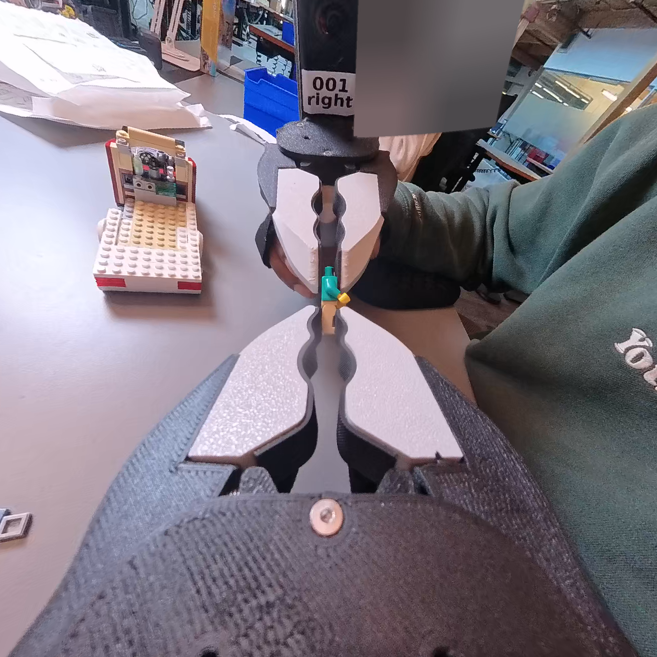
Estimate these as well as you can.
Camera-to-grey table @ (71, 355) range?
[A] 28.1 cm
[B] 16.3 cm
B

Roughly how much farther back than point (36, 607) is point (117, 61)?
[A] 13.8 cm
[B] 27.6 cm
B

Tell which is farther away: point (108, 121) or point (143, 17).
[A] point (143, 17)
[B] point (108, 121)
A

Can you tell me whether point (64, 339) or point (610, 646) is closer to the camera?
[A] point (64, 339)
[B] point (610, 646)
B

does point (92, 47) exceed 20 cm in distance from the camera
[A] No
[B] Yes
B

